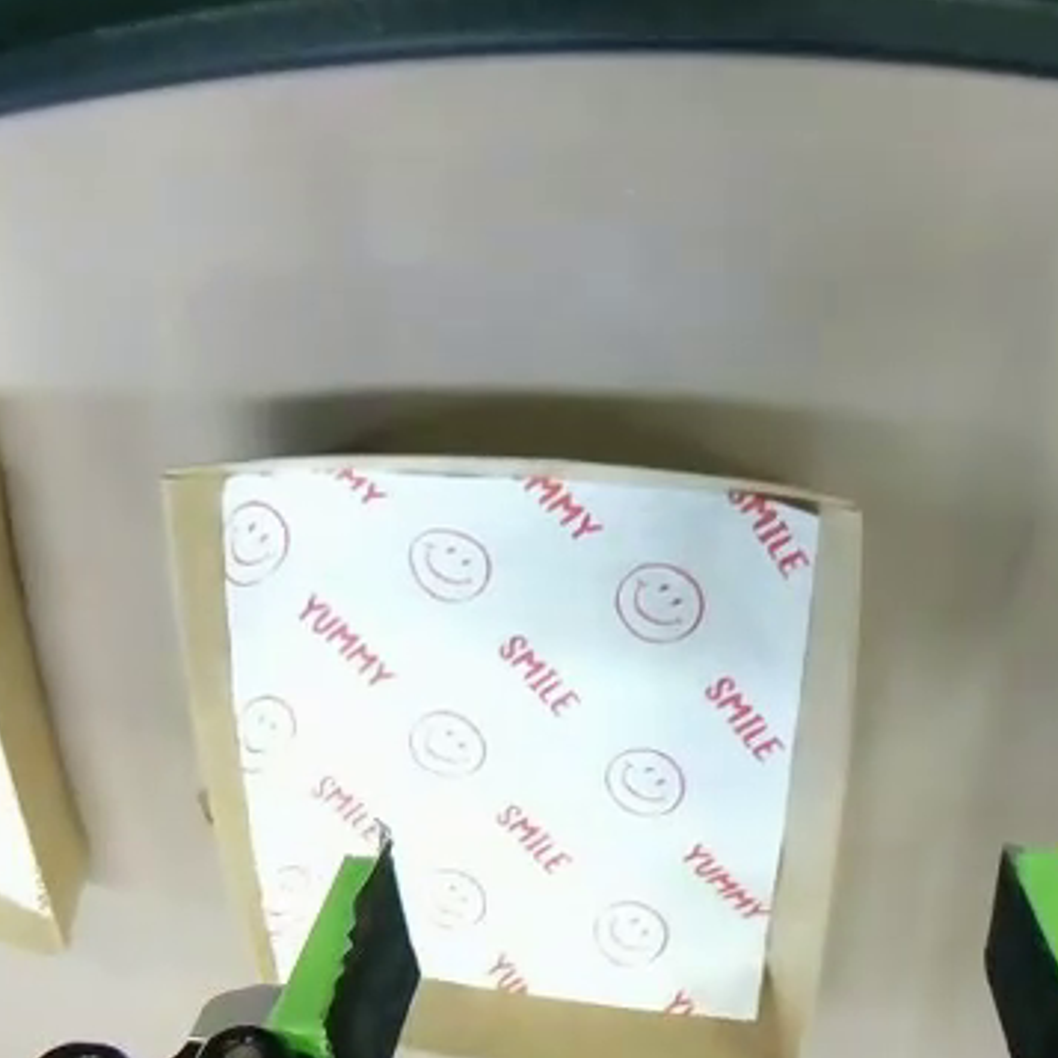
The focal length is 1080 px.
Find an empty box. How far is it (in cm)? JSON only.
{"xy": [813, 736], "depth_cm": 22.3}
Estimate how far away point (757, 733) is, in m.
0.227
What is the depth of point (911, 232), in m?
0.188
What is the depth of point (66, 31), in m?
0.186
